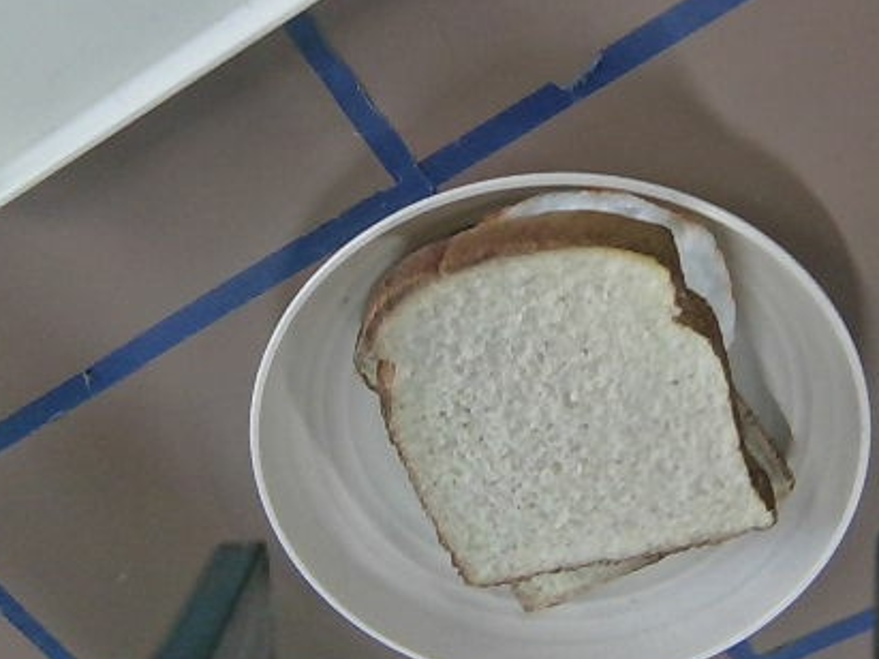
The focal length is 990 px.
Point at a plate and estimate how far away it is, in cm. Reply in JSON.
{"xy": [343, 510], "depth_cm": 35.4}
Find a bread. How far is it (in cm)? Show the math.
Location: (542, 356)
Edge pixels: (399, 448), (722, 342)
Span in the image = sqrt((722 - 399)**2 + (448 - 342)**2) = 340 px
Actual span ~ 10.2 cm
Depth = focal length * actual span / span in the image = 990 * 10.2 / 340 = 29.7 cm
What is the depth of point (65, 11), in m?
0.296
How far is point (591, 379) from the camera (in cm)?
28.5
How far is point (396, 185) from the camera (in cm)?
31.6
